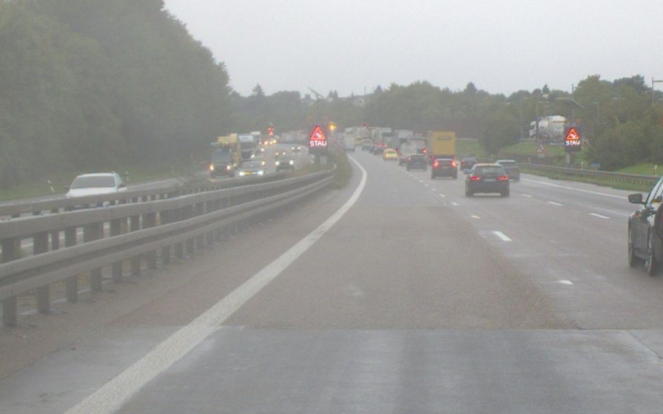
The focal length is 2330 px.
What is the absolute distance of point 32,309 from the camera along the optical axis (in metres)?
21.6

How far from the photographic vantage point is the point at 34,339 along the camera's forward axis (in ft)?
61.4

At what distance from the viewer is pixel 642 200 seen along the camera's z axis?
29075mm

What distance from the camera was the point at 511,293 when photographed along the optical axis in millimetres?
24375

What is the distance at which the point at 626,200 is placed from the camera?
28990 millimetres

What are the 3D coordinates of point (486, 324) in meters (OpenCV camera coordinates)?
(1.34, 1.01, 20.12)

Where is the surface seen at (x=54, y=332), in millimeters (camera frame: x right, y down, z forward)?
(-2301, 1033, 19426)

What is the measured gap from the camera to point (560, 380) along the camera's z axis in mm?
15269

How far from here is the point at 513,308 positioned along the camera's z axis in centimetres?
2210

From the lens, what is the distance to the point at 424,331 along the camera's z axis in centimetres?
1917

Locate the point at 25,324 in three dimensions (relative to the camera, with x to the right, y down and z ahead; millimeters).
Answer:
(-2667, 1017, 20461)

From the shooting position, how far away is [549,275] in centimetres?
2781
